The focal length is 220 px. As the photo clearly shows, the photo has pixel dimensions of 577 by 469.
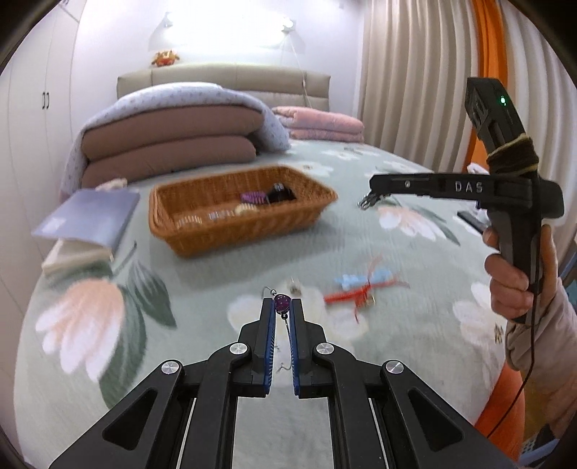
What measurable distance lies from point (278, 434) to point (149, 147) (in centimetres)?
74.1

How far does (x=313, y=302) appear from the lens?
248 millimetres

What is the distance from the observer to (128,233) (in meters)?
0.332

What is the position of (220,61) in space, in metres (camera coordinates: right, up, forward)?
(-0.533, 1.562, 1.332)

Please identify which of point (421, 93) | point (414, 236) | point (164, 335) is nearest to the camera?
point (164, 335)

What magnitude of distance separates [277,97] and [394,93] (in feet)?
3.672

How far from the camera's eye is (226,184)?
0.413m

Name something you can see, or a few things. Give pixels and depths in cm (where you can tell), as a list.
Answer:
- wicker basket (237, 213)
- floral bedspread (216, 281): 26.2 cm
- purple bead earring (281, 303)

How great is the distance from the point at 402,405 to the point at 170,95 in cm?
78.9

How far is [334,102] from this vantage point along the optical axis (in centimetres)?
201.3

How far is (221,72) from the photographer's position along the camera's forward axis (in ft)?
4.232

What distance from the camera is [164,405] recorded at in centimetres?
4.7

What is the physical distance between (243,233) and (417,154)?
6.423 ft

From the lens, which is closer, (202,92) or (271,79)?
(202,92)

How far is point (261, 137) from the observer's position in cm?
79.8

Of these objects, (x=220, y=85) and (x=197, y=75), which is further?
(x=220, y=85)

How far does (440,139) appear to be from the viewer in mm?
1350

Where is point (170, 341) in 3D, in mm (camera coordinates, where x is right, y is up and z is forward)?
(-114, -94, 187)
